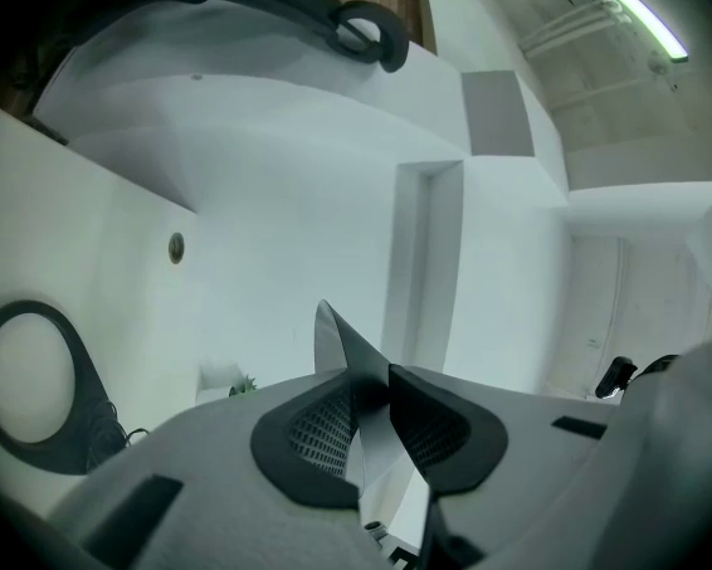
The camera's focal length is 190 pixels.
Between the surface at (525,282) and the surface at (257,254), the one closer to the camera is the surface at (257,254).
Between the surface at (322,296) and the surface at (413,352), the one closer to the camera is the surface at (322,296).
The surface at (422,164) is at a depth of 53.7 cm.
